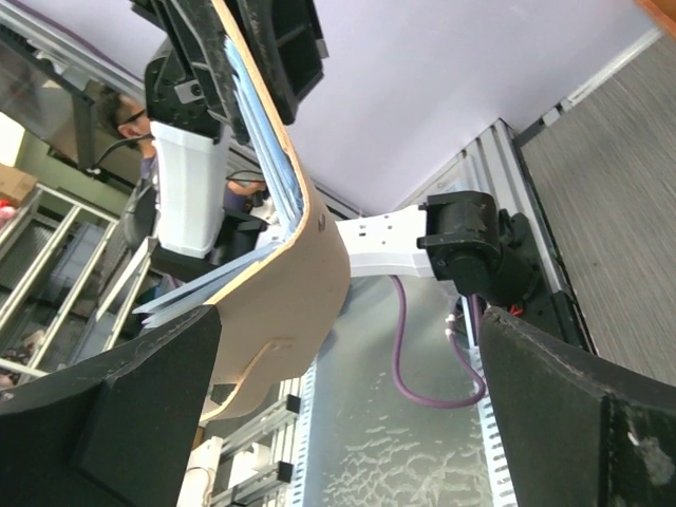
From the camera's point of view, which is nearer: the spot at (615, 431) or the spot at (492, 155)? spot at (615, 431)
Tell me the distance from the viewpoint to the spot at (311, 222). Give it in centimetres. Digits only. 14.2
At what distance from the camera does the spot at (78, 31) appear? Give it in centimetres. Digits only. 64.5
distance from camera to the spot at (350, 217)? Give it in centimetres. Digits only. 83.3
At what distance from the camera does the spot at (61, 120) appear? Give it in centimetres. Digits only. 65.0
